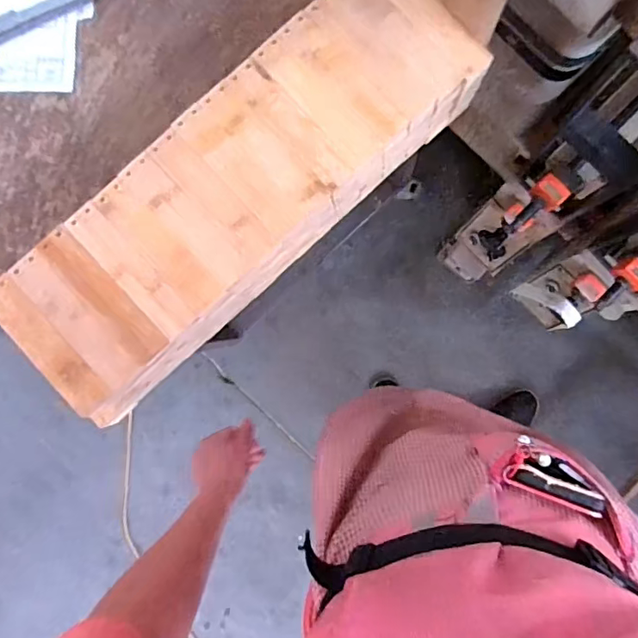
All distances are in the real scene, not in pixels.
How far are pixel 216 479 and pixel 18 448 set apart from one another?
1.21 meters

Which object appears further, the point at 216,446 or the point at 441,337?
the point at 441,337

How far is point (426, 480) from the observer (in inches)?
19.19

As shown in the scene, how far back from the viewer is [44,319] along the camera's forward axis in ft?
2.03

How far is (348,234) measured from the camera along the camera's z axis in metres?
1.34

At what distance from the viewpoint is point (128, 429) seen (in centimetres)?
145.0

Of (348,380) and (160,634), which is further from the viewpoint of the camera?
(348,380)

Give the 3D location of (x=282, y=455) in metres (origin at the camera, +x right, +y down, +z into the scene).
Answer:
(-0.095, 0.381, 1.492)

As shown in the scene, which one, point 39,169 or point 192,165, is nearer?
point 192,165

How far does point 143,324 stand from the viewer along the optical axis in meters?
0.61

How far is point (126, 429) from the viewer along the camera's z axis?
1.45 meters

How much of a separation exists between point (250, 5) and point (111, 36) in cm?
21.3

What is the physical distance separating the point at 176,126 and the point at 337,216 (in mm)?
225

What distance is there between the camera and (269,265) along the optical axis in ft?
2.15

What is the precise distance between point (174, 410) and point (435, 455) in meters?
1.06

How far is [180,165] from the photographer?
605 millimetres

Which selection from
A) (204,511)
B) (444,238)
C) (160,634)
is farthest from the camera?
(444,238)

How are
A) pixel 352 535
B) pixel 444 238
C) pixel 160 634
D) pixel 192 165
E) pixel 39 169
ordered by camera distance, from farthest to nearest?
1. pixel 444 238
2. pixel 39 169
3. pixel 192 165
4. pixel 352 535
5. pixel 160 634

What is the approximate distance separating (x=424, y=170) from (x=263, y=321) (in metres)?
0.59

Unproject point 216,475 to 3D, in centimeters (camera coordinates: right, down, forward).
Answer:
(-11.2, 17.4, 60.0)

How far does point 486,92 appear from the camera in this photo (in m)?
1.02

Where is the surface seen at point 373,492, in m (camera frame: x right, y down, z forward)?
(0.057, 0.175, 0.526)

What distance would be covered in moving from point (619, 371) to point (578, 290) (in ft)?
1.55
